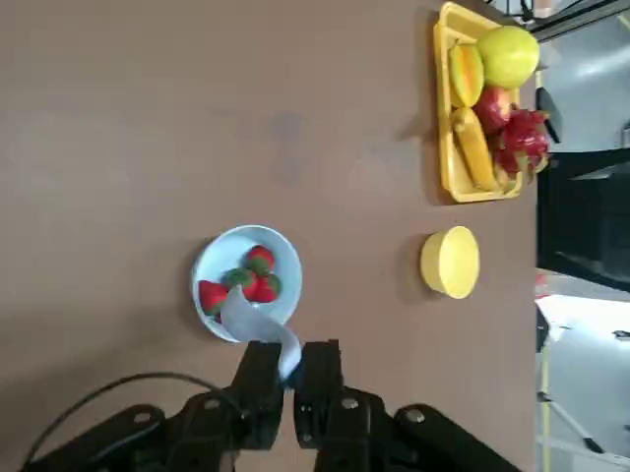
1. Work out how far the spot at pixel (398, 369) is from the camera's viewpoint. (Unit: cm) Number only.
60.1
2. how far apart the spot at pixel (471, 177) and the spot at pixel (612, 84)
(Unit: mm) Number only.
4307
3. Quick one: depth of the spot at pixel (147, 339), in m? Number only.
0.368
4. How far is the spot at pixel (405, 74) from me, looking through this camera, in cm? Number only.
60.3
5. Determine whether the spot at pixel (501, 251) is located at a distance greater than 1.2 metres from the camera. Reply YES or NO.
NO
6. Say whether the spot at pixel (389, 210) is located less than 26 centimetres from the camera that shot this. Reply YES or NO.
NO
